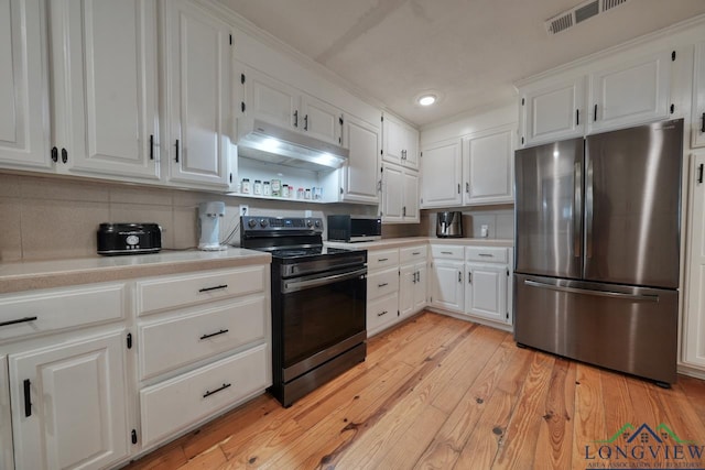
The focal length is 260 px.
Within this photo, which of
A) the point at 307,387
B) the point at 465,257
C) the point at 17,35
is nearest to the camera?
the point at 17,35

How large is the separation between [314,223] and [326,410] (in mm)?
1437

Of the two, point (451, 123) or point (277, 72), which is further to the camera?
point (451, 123)

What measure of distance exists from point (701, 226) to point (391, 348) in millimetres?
2292

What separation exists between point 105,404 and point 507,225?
348cm

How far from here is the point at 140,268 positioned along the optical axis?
1.11 metres

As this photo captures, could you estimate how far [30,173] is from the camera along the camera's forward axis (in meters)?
1.15

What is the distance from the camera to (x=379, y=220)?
2758 mm

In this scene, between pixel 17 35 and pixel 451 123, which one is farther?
pixel 451 123

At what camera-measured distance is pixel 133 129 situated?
1349 millimetres

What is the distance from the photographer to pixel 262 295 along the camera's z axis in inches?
60.5

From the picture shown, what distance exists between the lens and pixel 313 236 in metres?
2.37

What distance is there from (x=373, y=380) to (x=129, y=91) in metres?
2.22

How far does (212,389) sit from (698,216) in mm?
3163

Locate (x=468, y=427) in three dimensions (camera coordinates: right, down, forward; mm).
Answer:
(621, 1031, 1396)

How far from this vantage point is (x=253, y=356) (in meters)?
1.50

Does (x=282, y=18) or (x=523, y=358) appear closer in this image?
(x=282, y=18)

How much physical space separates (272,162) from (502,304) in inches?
100

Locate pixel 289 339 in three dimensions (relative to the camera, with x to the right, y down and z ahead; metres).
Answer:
(-0.38, 0.63, 1.57)

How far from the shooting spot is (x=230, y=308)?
1.40 metres

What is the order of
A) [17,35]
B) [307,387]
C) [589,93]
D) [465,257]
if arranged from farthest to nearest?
[465,257], [589,93], [307,387], [17,35]

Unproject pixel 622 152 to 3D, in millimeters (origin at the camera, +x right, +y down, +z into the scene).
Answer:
(1861, -568, 1796)

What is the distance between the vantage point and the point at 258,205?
2.16 meters
